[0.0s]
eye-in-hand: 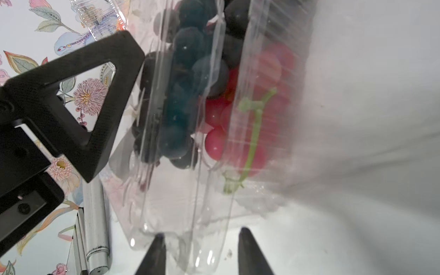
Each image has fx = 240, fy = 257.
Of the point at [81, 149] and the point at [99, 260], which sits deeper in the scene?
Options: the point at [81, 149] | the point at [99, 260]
the point at [99, 260]
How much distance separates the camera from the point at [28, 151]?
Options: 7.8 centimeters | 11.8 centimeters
11.8 centimeters
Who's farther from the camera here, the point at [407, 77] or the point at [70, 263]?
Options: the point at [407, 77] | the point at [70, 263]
the point at [70, 263]
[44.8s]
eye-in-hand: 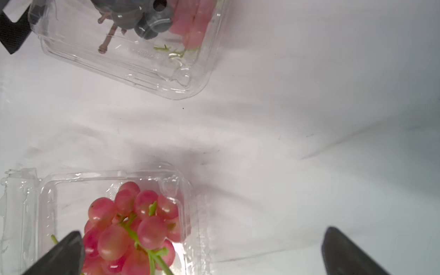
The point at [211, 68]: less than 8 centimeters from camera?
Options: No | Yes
No
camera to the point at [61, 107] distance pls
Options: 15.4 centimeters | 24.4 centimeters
24.4 centimeters
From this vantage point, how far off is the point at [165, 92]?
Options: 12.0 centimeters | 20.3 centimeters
20.3 centimeters
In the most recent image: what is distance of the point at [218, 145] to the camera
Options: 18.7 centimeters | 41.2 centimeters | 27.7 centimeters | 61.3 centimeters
18.7 centimeters
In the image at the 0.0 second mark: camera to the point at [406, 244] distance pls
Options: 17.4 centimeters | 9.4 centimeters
9.4 centimeters
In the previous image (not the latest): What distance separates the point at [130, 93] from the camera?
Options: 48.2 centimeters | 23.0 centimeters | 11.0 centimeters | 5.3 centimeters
11.0 centimeters
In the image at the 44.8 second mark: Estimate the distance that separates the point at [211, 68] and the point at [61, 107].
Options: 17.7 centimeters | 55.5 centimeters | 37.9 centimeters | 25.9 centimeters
17.7 centimeters
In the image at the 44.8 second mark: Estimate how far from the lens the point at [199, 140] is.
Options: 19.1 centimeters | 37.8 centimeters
19.1 centimeters
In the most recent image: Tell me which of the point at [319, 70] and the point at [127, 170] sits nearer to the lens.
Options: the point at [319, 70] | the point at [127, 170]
the point at [319, 70]
